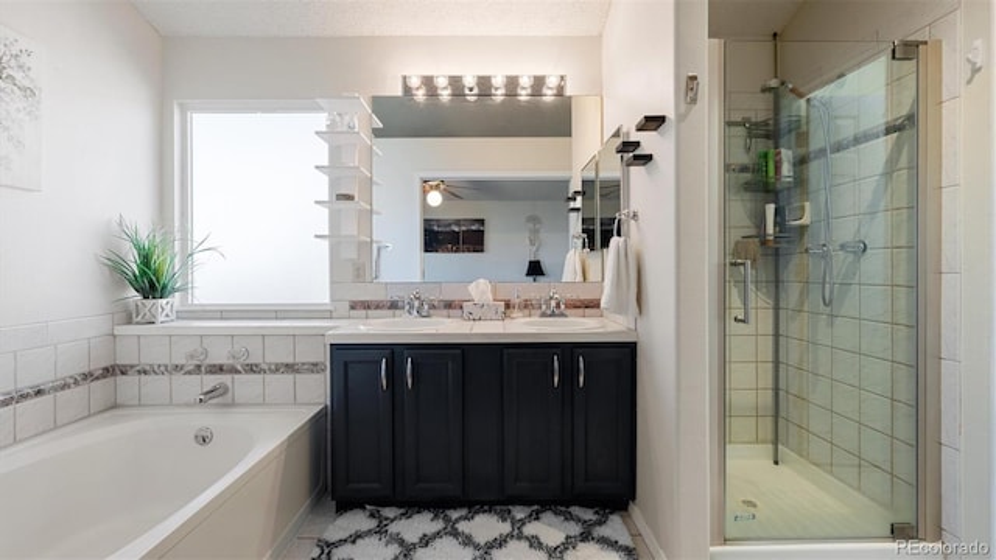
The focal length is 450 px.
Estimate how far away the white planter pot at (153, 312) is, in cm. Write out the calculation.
Endpoints: (130, 311), (176, 310)
Actual span ≈ 24.6 cm
Span in pixels = √((176 − 130)² + (311 − 310)²) = 46 px
Distance from the camera = focal length × actual span ÷ span in pixels = 450 × 24.6 ÷ 46 = 240.7 cm
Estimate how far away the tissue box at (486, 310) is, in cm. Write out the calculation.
Endpoints: (462, 310), (505, 310)
Actual span ≈ 24.6 cm
Span in pixels = 505 − 462 = 43 px
Distance from the camera = focal length × actual span ÷ span in pixels = 450 × 24.6 ÷ 43 = 257.4 cm
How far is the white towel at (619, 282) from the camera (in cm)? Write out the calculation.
Endpoints: (620, 236), (620, 316)
Actual span ≈ 36.5 cm
Span in pixels = 316 − 236 = 80 px
Distance from the camera = focal length × actual span ÷ span in pixels = 450 × 36.5 ÷ 80 = 205.3 cm
